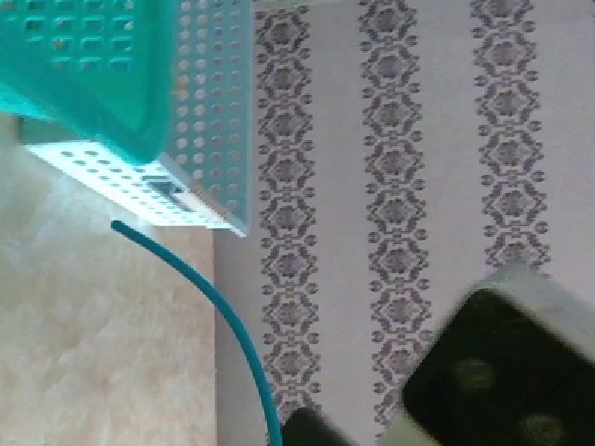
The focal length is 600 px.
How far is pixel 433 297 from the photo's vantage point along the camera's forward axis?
2.285 ft

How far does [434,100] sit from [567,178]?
17.7 centimetres

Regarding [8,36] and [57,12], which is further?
[57,12]

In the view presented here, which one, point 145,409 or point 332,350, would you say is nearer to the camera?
point 145,409

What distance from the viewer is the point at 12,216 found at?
1.055ft

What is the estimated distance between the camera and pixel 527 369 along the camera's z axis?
0.12m

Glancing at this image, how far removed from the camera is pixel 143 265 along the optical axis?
1.591ft

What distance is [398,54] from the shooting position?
75.2cm

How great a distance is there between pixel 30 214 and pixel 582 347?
0.31 meters

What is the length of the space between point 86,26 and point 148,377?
0.29 meters

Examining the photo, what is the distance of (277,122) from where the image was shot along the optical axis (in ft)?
2.52

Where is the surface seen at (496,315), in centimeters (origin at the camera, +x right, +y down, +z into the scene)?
(4.1, 1.9, 12.4)

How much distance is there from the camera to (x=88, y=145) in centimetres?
32.4

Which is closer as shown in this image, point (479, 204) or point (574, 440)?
point (574, 440)

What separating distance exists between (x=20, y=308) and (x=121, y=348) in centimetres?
12.4

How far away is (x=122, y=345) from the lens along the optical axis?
437mm

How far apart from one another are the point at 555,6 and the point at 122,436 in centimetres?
66.6

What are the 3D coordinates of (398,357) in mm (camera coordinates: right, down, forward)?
(119, 159, 692)

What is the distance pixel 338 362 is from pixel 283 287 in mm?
113

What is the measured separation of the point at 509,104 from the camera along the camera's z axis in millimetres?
717

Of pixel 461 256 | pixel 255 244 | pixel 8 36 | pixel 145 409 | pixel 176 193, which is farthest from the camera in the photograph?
pixel 255 244

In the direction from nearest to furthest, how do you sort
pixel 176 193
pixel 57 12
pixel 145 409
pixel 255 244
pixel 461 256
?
pixel 57 12
pixel 176 193
pixel 145 409
pixel 461 256
pixel 255 244

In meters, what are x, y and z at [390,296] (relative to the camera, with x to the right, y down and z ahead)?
(0.111, 0.088, 0.706)
